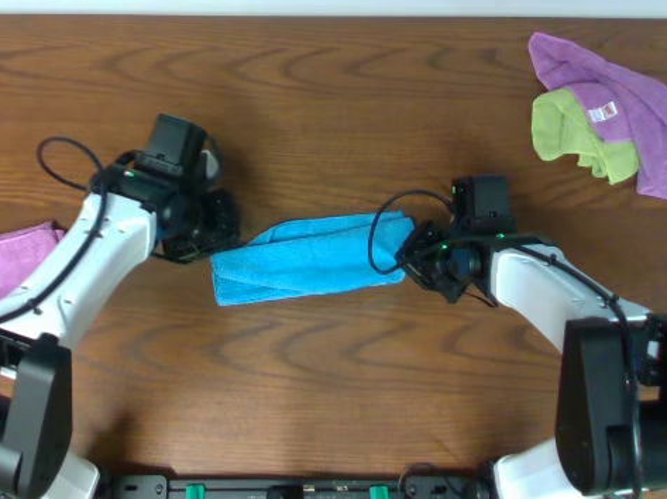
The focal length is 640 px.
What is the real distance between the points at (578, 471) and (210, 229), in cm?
44.8
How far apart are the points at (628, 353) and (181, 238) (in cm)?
45.1
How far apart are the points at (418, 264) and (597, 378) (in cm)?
38.5
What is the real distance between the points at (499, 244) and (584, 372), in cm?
21.9
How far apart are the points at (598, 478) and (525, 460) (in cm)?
17.7
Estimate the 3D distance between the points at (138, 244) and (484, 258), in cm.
35.3
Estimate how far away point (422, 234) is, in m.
0.83
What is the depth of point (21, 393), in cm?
43.1
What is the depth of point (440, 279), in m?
0.82
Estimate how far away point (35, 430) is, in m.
0.43
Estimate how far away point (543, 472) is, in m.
0.58
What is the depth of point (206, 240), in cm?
75.8
